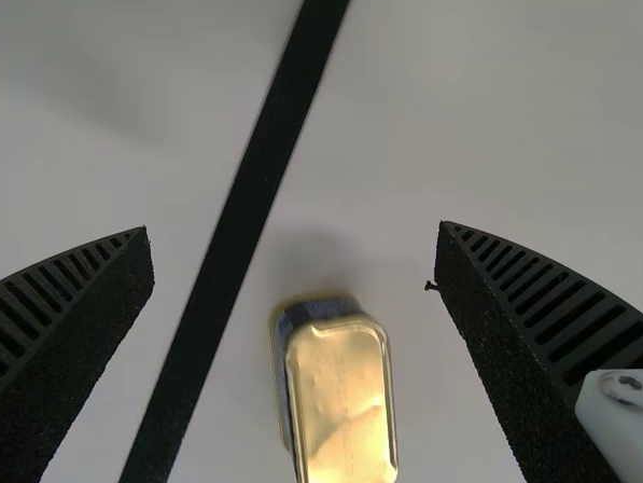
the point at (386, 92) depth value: 24 centimetres
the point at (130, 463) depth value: 23 centimetres
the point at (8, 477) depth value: 7 centimetres
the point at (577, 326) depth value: 7 centimetres
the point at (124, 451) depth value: 23 centimetres
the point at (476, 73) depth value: 25 centimetres
